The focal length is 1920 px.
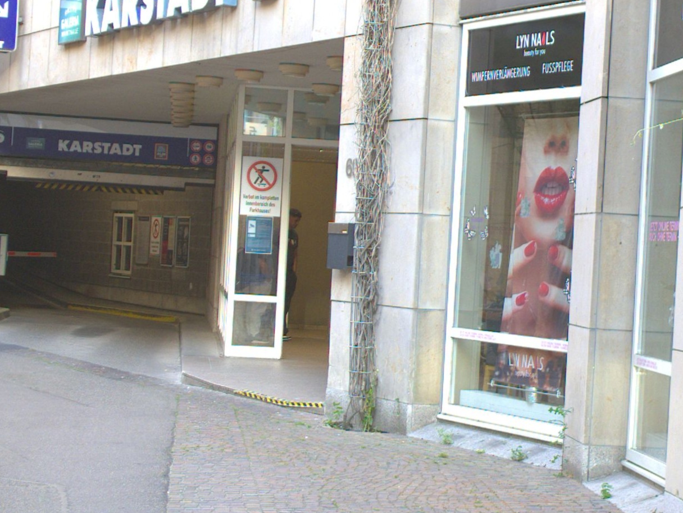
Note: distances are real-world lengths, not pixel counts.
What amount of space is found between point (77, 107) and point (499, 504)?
17689 millimetres

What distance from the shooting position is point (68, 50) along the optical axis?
23.9m

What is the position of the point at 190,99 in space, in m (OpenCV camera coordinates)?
(-1.90, -1.95, 24.22)

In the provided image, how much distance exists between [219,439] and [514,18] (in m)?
3.87

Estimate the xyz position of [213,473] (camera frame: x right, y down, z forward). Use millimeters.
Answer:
(-819, 1387, 12385)

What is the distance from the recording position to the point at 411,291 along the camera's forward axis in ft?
50.5

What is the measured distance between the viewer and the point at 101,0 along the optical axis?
22.2m

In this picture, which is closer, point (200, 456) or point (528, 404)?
point (200, 456)

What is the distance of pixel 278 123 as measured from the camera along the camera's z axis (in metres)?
22.0

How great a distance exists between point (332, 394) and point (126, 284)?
1917 centimetres

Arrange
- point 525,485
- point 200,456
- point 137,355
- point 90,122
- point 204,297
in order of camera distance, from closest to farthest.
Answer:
point 525,485 → point 200,456 → point 137,355 → point 90,122 → point 204,297

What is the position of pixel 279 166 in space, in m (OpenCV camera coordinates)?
(-0.70, -1.02, 21.98)

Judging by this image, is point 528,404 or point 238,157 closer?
point 528,404

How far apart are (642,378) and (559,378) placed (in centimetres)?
171

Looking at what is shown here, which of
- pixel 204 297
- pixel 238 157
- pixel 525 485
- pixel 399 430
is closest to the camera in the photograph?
pixel 525 485

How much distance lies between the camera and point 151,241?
3540 centimetres

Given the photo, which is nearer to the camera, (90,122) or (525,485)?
(525,485)

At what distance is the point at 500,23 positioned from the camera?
14.8m

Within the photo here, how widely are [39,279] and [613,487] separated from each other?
2946 cm

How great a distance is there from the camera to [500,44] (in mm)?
15059

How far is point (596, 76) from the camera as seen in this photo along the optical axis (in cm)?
1295

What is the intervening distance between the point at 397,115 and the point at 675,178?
3685mm

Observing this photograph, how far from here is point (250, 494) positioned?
37.8ft
